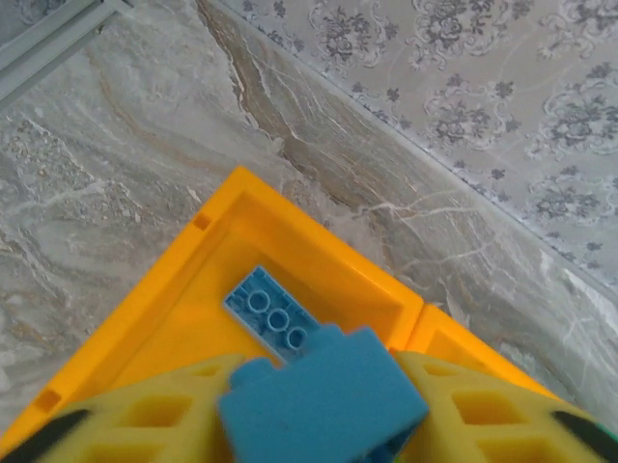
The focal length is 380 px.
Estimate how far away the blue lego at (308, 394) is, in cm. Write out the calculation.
Actual size ≈ 3.3 cm
Edges: (227, 394), (418, 394)
Apparent size = 418 - 227 = 191 px
Distance from the camera = focal length × actual size / apparent size = 380 × 3.3 / 191 = 6.6 cm
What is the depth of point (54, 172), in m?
0.232
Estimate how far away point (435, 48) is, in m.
0.270
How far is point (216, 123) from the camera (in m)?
0.276
